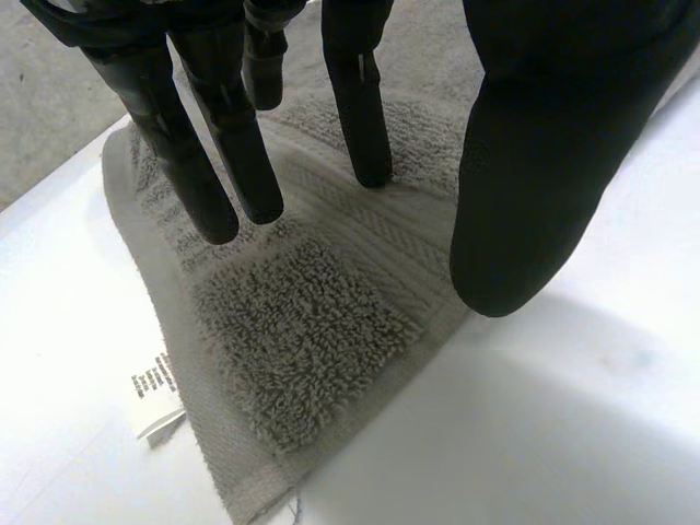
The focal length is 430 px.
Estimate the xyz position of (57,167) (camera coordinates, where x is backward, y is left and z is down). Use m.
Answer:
(-0.569, 0.393, -0.132)

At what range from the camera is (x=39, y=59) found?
0.529m

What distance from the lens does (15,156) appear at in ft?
1.776

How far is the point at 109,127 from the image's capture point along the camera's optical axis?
589 millimetres

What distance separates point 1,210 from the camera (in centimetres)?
54.3

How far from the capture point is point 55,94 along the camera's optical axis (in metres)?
0.548

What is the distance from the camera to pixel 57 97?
1.806 ft

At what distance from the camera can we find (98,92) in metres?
0.577

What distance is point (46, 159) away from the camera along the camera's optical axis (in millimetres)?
561
